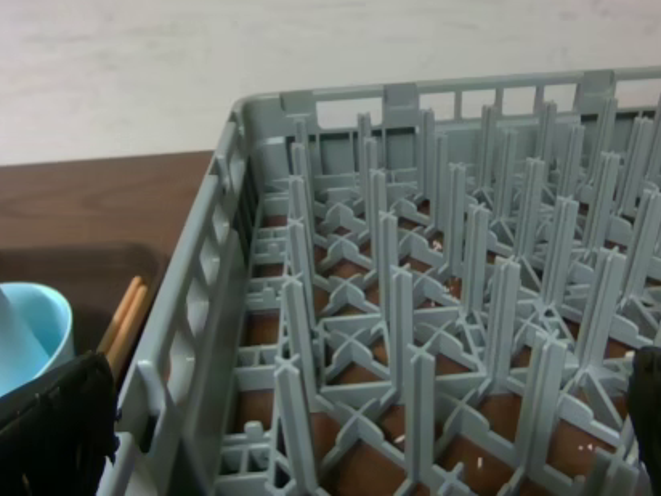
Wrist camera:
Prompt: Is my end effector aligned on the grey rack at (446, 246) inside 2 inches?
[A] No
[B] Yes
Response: A

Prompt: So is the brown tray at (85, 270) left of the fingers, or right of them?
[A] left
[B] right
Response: A

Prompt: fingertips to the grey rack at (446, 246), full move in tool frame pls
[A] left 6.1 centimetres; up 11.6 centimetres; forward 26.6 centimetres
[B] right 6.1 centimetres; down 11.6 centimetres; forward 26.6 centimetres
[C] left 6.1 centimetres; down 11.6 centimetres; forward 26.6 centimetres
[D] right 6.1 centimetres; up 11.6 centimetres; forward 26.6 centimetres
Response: B

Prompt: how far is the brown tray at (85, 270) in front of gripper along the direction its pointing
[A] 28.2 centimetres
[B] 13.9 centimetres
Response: A

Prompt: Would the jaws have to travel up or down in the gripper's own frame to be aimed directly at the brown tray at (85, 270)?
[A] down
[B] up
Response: A

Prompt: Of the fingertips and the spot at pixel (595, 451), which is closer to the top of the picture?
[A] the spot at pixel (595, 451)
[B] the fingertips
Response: B

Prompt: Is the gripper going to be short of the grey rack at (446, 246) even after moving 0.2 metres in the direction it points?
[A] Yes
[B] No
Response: A

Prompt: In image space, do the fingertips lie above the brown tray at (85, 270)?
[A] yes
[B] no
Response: B

